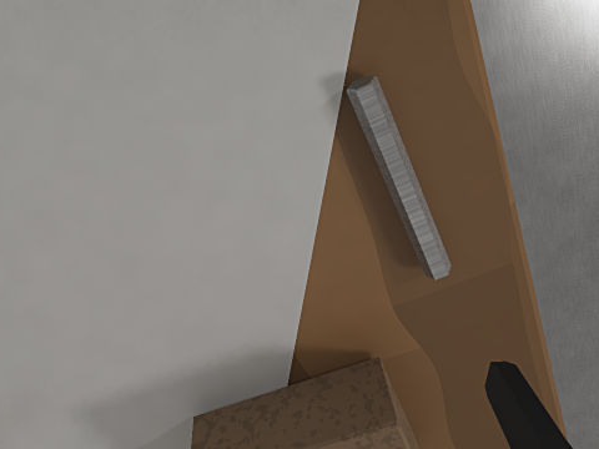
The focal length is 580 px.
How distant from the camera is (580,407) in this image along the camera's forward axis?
1.182 m

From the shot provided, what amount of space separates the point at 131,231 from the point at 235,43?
0.054m

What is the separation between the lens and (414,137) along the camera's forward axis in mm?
139

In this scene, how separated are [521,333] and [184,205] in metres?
0.107

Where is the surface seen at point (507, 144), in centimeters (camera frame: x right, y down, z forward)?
(30.1, -11.7, 86.0)

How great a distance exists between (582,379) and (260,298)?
3.800ft

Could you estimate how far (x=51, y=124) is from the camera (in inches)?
5.03

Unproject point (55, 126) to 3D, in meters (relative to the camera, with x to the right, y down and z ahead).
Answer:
(-0.056, -0.022, 0.128)

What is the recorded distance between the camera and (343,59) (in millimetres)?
126

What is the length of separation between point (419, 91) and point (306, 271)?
0.179ft

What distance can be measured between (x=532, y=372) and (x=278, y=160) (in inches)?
4.31

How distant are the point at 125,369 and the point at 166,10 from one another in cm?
10.5

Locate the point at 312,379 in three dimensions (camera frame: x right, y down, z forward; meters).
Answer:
(0.004, 0.047, 0.176)

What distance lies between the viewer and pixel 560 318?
1.052 metres

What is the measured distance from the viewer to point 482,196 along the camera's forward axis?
149 millimetres

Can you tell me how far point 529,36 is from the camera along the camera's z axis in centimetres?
78.0

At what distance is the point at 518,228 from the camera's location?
6.19 inches

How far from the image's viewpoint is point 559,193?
2.997 feet
